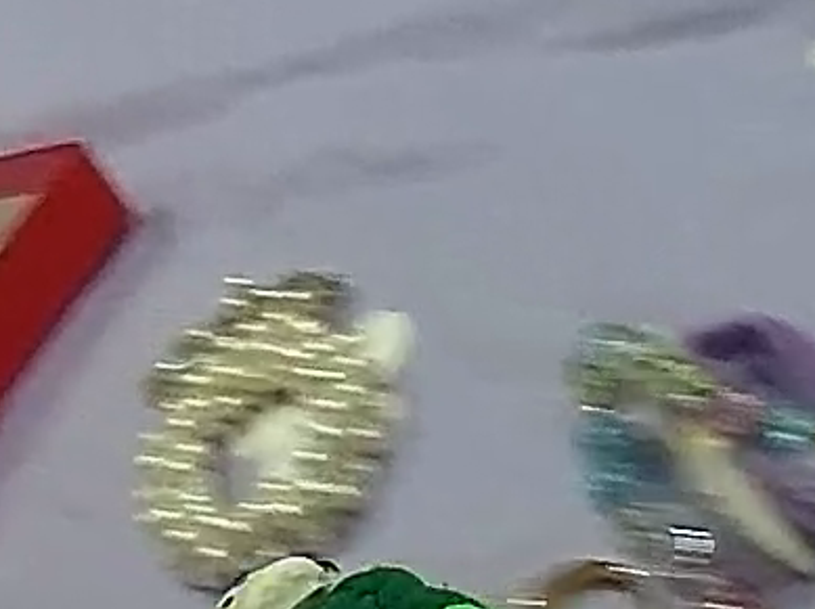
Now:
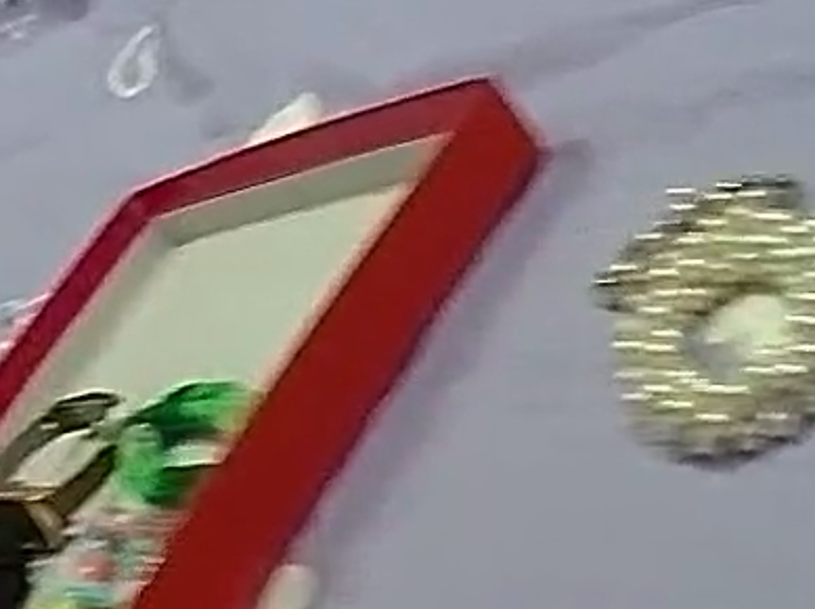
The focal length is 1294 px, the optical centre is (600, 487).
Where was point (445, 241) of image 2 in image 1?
[23, 313]
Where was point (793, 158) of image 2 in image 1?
[344, 256]
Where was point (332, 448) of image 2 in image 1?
out of view
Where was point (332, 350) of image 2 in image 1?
out of view
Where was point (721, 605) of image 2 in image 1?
out of view
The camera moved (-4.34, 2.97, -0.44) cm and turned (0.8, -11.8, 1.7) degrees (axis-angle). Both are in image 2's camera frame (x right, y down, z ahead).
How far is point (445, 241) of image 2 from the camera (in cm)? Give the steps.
In image 1: (23, 313)
Lens distortion: too large to triangulate
Depth by eye ≈ 33.3 cm
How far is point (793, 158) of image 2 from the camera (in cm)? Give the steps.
In image 1: (344, 256)
Lens distortion: too large to triangulate
Depth by eye ≈ 29.0 cm
